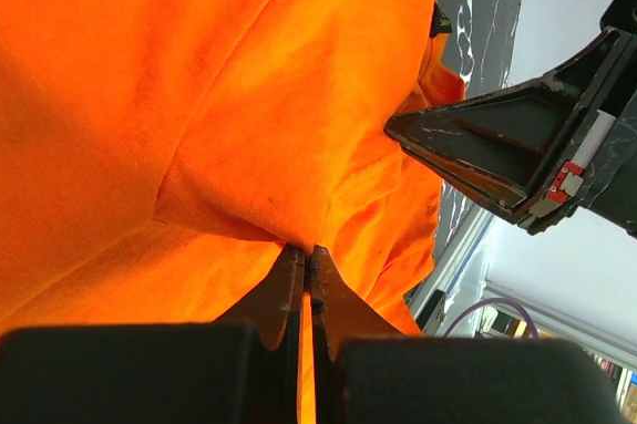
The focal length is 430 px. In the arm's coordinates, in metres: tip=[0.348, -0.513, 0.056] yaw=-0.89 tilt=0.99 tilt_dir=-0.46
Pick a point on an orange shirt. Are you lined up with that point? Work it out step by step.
Orange shirt: pixel (177, 92)
Spot straight below the gripper: (266, 232)
Error right in the picture ≈ -0.027 m
Error up in the picture ≈ 0.057 m
Picture right, in the arm's axes = (cos(yaw), sin(yaw)) = (cos(-0.89), sin(-0.89)) = (0.629, -0.777)
Picture up, in the arm's axes = (-sin(yaw), cos(yaw)) = (0.777, 0.629)
Move = error right × picture right + error up × picture up = -0.027 × (0.629, -0.777) + 0.057 × (0.777, 0.629) = (0.027, 0.057) m
Target = tip + move = (0.348, -0.513) + (0.027, 0.057) = (0.375, -0.456) m
Length of the move = √(0.027² + 0.057²) = 0.063 m
Lined up (within 0.02 m)? 0.063 ≥ 0.02, so no
